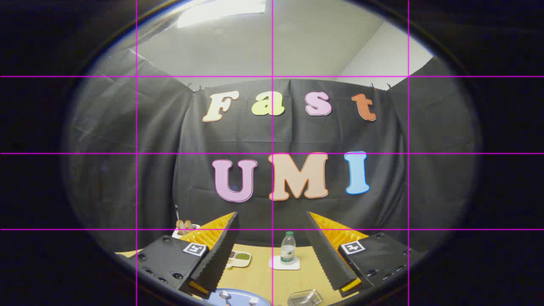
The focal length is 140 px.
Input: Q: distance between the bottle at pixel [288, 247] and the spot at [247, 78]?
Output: 233.2 cm
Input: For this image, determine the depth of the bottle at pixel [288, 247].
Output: 44.7 cm
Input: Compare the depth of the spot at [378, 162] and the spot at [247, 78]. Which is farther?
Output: The spot at [247, 78]
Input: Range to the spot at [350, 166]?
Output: 73.0 cm
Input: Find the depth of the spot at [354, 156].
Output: 74.1 cm
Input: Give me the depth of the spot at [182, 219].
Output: 74.4 cm
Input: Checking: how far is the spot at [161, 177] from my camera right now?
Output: 74.0 cm
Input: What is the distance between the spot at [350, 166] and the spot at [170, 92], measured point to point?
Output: 156.3 cm
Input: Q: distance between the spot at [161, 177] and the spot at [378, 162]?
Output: 146.8 cm
